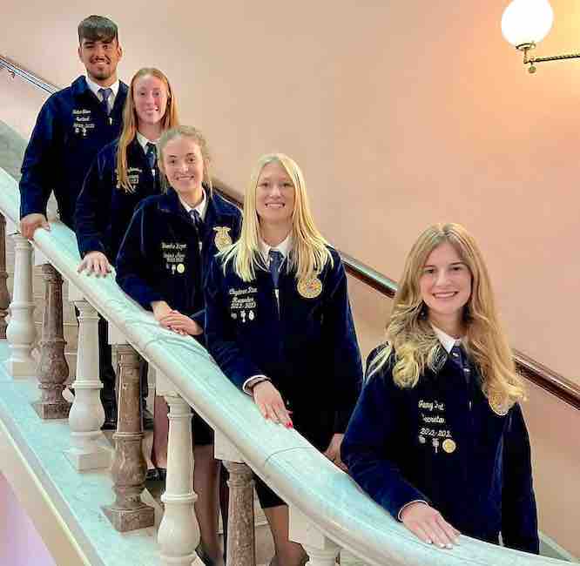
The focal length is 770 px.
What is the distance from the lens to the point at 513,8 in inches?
113

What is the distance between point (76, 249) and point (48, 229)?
0.61 feet

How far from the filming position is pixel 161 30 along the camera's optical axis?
4.61m

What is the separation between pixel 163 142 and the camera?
6.75ft

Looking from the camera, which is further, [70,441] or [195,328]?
[70,441]

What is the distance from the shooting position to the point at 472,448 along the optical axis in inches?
55.3

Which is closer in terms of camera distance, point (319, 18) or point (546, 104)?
point (546, 104)

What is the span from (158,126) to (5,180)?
685mm

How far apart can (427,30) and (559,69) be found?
658 mm

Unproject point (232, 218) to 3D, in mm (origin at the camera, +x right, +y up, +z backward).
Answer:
(-155, 176, -2102)

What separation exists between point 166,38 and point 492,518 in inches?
151

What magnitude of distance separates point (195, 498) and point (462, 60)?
2453mm

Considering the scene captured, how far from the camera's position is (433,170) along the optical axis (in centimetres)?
349

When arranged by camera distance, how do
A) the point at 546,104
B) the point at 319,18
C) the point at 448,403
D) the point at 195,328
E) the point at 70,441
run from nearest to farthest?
the point at 448,403 < the point at 195,328 < the point at 70,441 < the point at 546,104 < the point at 319,18

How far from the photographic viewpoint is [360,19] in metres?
3.72

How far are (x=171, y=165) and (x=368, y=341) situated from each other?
78.3 inches

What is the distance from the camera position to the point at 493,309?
151cm

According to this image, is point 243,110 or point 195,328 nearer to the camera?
point 195,328

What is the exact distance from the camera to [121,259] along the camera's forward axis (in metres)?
2.00

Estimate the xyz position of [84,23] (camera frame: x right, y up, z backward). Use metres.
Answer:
(-0.65, 0.82, -2.46)

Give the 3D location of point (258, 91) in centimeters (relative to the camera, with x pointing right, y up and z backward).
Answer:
(-17, 102, -413)

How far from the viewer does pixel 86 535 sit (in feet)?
5.95

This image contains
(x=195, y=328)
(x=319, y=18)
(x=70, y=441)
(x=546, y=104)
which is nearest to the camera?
(x=195, y=328)
